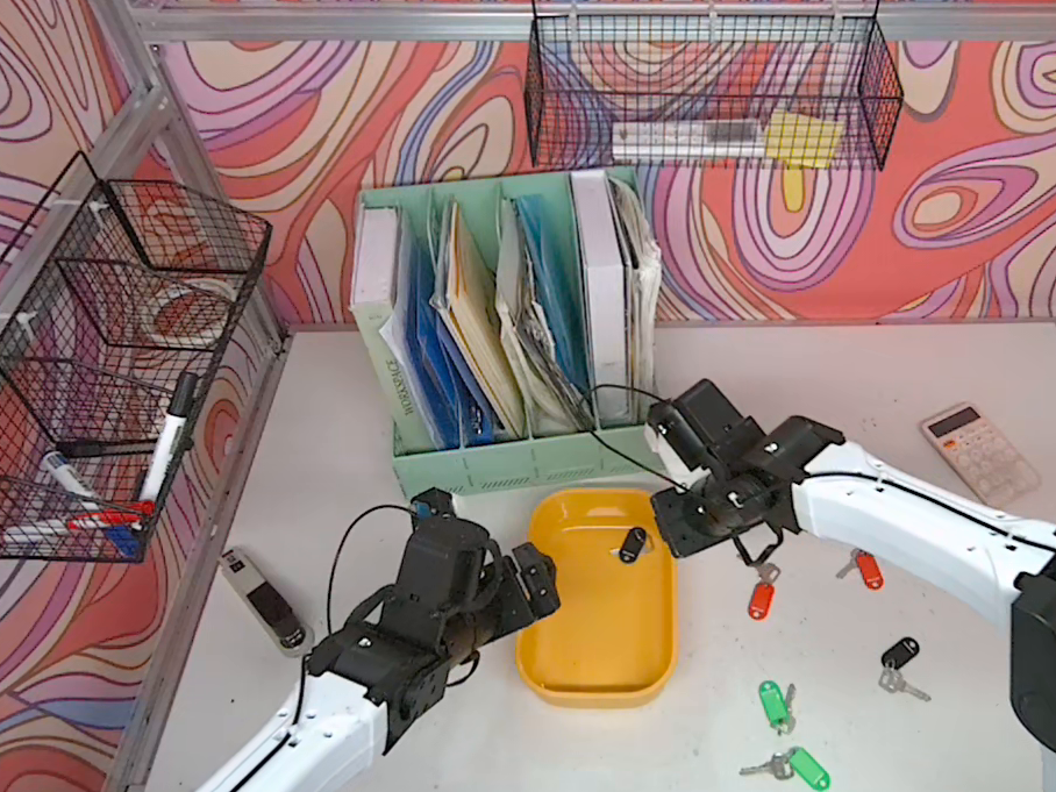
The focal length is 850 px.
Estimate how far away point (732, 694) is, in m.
0.90
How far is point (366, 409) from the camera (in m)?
0.99
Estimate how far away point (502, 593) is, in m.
0.76
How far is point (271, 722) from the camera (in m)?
0.54
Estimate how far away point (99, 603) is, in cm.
88.4
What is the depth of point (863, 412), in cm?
111.3
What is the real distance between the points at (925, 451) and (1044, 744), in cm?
58.0
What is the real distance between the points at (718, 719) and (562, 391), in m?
0.40
